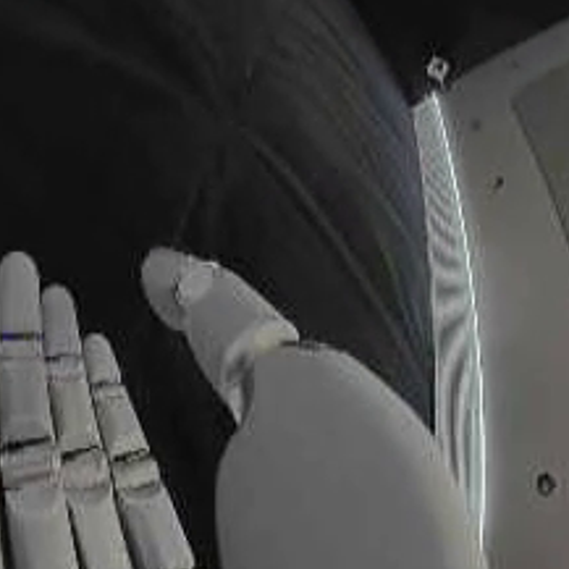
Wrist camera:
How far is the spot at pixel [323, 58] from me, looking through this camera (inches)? Somewhere near 59.3 in.
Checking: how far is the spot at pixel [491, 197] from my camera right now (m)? The depth is 1.949 m.
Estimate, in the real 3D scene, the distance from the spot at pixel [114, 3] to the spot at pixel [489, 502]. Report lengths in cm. Just about 187.6 cm.
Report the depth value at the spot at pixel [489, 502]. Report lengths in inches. 50.8 in.
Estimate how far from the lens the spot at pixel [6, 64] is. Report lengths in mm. Maybe 492 mm.
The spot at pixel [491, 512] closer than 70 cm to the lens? No
